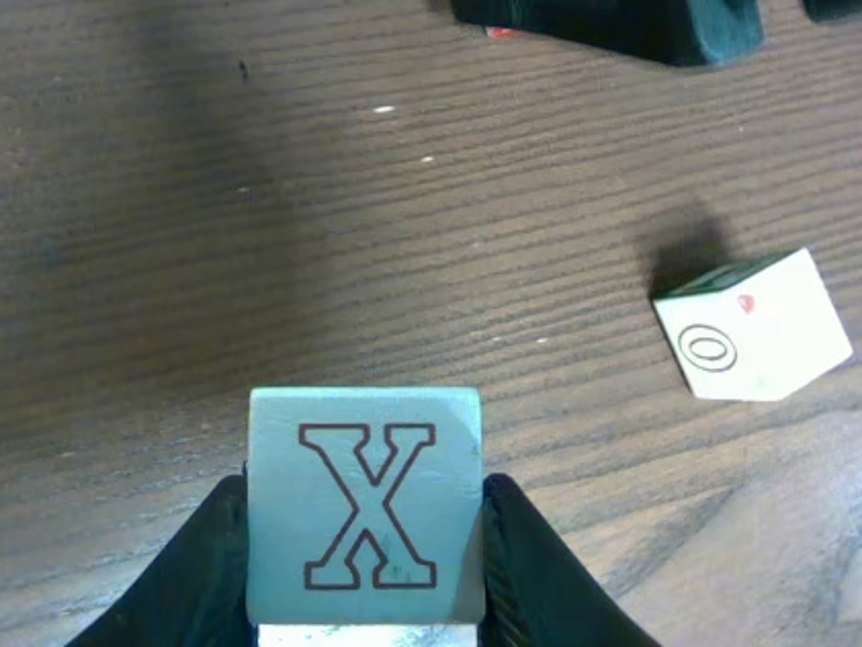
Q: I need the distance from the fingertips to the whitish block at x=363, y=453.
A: 0.7 inches.
